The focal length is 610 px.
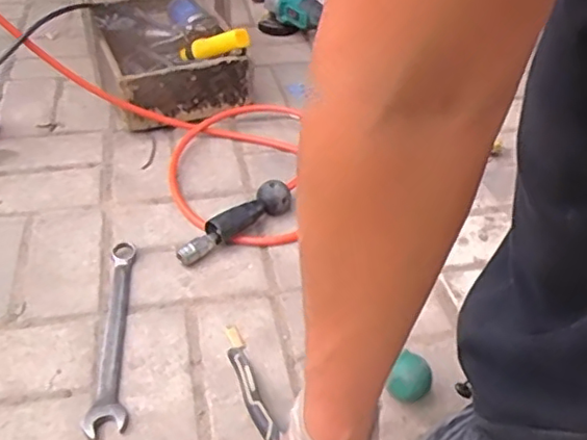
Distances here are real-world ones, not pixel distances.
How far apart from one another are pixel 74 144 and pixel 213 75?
0.786ft

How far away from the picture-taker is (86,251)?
76.7 centimetres

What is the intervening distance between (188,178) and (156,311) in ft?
0.807

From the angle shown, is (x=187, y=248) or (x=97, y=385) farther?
(x=187, y=248)

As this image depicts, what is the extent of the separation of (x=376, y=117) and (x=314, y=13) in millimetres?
1037

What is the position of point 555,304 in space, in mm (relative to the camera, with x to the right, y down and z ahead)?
(204, 66, 481)

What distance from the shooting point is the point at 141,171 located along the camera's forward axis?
90.0 centimetres

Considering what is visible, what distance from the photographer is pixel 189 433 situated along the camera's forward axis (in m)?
0.592

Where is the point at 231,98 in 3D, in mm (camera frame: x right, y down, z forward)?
(-101, -199, 1000)

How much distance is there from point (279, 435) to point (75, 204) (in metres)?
0.448

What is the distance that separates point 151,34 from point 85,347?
0.583 m

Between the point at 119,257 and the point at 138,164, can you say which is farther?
the point at 138,164

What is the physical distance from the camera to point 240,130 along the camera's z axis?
0.985 meters

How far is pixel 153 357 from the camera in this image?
65.1 centimetres

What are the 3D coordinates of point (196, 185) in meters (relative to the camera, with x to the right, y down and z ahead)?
(-0.139, -0.049, 0.875)

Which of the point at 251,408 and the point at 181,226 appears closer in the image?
the point at 251,408

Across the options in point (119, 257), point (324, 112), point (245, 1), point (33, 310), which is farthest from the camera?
point (245, 1)

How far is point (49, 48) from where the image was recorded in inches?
45.83

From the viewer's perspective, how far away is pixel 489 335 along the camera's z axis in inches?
20.68

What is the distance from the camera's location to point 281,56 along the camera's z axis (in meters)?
1.212

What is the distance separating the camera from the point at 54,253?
75.8cm

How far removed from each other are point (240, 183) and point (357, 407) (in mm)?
554

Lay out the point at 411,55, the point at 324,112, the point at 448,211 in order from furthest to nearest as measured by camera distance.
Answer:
1. the point at 448,211
2. the point at 324,112
3. the point at 411,55
